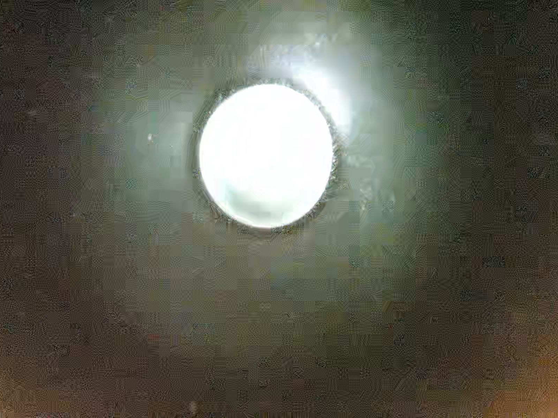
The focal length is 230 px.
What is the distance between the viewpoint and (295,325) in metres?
0.06

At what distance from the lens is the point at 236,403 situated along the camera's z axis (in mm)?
44

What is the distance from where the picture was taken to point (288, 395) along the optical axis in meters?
0.05

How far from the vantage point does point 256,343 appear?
53 mm

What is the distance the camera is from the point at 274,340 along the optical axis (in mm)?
52

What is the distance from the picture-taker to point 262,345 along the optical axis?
2.05 inches

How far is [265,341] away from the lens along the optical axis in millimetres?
53
